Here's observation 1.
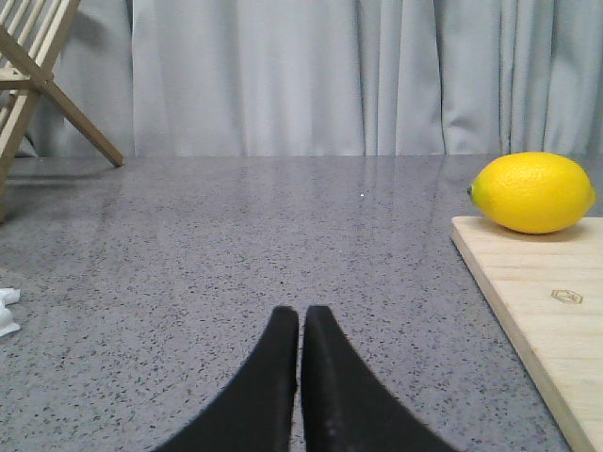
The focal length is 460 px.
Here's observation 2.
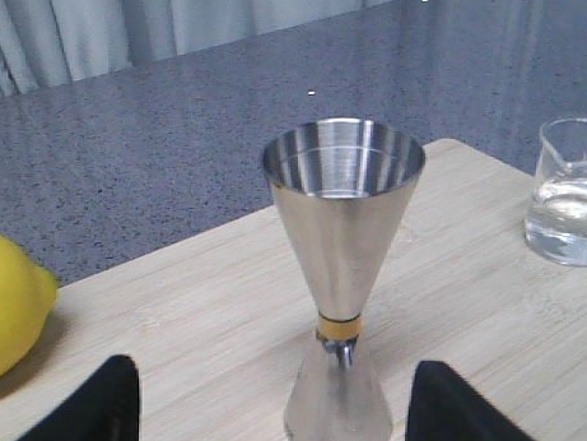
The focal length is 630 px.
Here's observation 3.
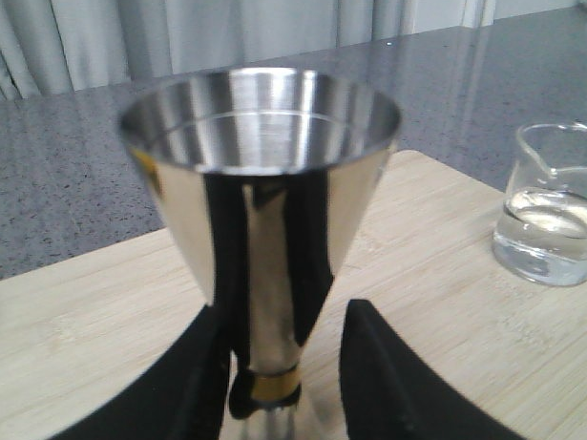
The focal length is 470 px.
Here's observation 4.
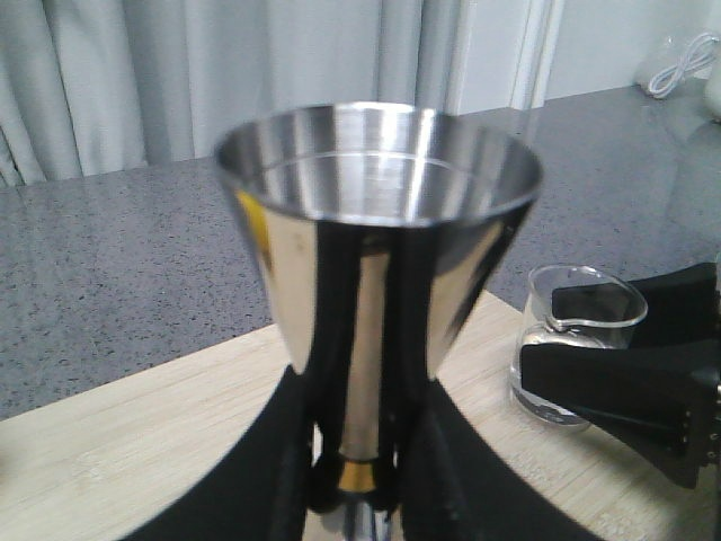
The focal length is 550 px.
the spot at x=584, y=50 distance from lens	89.2 centimeters
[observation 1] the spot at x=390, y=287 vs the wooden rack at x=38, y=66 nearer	The spot at x=390, y=287
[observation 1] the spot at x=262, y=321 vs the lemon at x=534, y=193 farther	The lemon at x=534, y=193
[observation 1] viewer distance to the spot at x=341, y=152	73.2 centimeters
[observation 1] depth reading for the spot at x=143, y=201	54.0 centimeters
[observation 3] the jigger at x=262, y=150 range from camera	10.2 centimeters
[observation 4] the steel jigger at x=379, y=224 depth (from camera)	6.1 centimeters
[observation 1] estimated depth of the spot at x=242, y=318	30.3 centimeters
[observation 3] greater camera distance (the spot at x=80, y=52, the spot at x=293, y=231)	The spot at x=80, y=52
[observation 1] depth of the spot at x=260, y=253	39.8 centimeters
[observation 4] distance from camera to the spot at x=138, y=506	21.4 centimeters
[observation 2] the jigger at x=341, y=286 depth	18.9 centimeters
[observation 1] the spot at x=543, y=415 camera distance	21.9 centimeters
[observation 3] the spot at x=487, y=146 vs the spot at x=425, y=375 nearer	The spot at x=425, y=375
